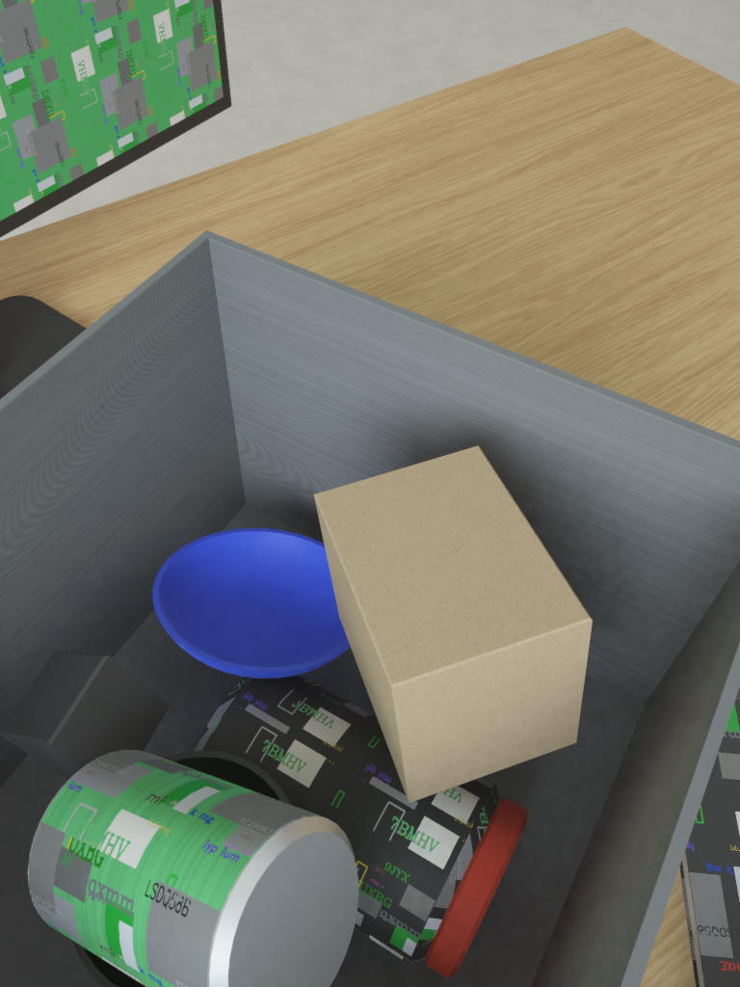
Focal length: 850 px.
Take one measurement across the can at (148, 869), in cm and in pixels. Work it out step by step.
Actual size ≈ 12.6 cm
Endpoints: (36, 828), (348, 943)
Size in the image = √((348 - 36)² + (943 - 828)²) = 333 px
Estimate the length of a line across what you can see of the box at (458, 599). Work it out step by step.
Actual size ≈ 13.3 cm
Endpoints: (410, 466), (517, 762)
Size in the image = √((517 - 410)² + (762 - 466)²) = 315 px
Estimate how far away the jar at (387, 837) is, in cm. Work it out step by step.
Actual size ≈ 15.0 cm
Endpoints: (202, 733), (493, 896)
Size in the image = √((493 - 202)² + (896 - 733)²) = 334 px
Distance = focal length × actual size / size in the image = 850 × 15.0 / 334 = 38.2 cm
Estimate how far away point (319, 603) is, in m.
0.47
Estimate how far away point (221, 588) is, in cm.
46.7
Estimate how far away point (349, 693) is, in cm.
50.7
